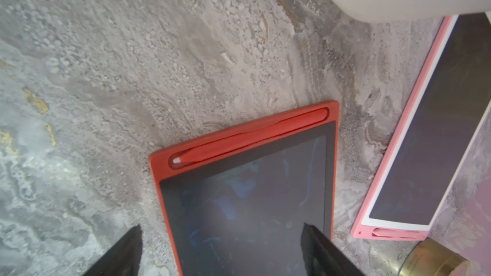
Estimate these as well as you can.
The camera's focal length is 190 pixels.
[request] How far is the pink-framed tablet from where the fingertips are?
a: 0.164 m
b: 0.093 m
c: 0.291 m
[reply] c: 0.291 m
